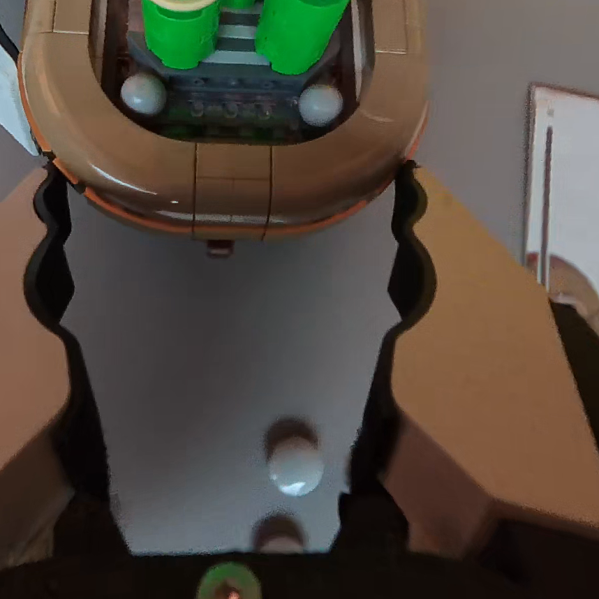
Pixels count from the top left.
Determine whether the surface at <225, 507> or the rounded tan pot located at <221, 190> is closer to the camera.
[a] the rounded tan pot located at <221, 190>
[b] the surface at <225, 507>
a
quick check: the surface at <251, 5> or the surface at <388, 193> closer to cam?
[a] the surface at <251, 5>
[b] the surface at <388, 193>
a
What is the direct line distance between the rounded tan pot located at <221, 190> and the surface at <303, 419>?
[a] 13.3 centimetres
[b] 9.2 centimetres
b
